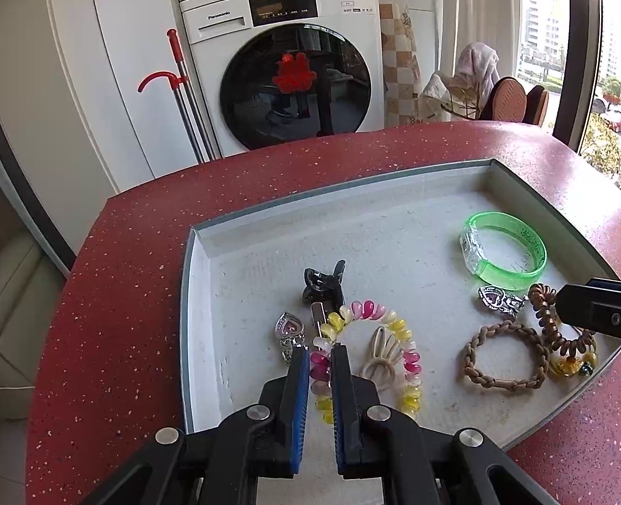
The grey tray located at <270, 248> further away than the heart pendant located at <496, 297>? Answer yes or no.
yes

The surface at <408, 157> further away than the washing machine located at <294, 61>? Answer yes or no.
no

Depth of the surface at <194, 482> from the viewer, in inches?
2.3 in

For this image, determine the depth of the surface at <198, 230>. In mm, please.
222 mm

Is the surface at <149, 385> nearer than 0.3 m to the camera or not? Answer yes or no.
yes

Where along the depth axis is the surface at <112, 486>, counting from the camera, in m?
0.041 m

